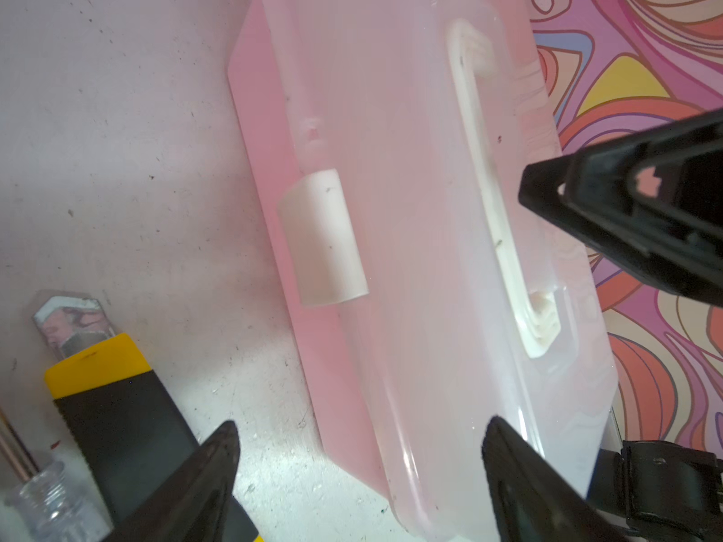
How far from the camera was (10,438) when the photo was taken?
0.356ft

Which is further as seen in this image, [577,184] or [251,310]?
[251,310]

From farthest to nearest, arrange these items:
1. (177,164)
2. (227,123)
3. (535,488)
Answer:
(227,123) → (177,164) → (535,488)

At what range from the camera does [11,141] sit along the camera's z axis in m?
0.121

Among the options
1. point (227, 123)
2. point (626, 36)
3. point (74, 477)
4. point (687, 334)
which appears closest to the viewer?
point (74, 477)

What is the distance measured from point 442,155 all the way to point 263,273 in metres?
0.126

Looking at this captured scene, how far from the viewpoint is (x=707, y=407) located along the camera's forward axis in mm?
528

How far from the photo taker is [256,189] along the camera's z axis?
18.6 cm

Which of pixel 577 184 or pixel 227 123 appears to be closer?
pixel 577 184

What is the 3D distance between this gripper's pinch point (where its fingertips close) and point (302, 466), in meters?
0.108

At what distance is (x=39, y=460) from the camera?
11.4 centimetres

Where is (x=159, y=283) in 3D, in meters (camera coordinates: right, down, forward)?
(-0.099, 0.006, 0.147)

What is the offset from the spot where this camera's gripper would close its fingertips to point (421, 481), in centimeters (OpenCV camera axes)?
(2.6, 3.1, 3.0)

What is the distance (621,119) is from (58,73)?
702 millimetres

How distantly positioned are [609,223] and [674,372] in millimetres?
693

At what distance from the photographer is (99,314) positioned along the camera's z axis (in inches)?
5.04

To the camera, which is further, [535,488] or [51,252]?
[51,252]

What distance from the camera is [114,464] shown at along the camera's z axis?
11.8 centimetres

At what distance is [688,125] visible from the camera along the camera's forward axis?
0.078m

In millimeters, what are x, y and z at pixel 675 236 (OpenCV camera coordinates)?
(88, -9, 85)

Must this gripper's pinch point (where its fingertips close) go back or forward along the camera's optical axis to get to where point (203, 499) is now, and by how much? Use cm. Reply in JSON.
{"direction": "back", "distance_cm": 2.1}

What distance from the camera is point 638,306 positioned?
0.556 meters

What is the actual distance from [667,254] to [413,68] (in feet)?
0.295

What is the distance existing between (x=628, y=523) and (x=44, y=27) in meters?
0.553

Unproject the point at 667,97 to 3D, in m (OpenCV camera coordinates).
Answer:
(0.472, -0.251, 0.465)

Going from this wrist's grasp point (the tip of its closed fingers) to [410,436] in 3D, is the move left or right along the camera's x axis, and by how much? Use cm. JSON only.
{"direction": "right", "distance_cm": 2.1}

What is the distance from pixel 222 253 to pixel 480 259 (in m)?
0.135
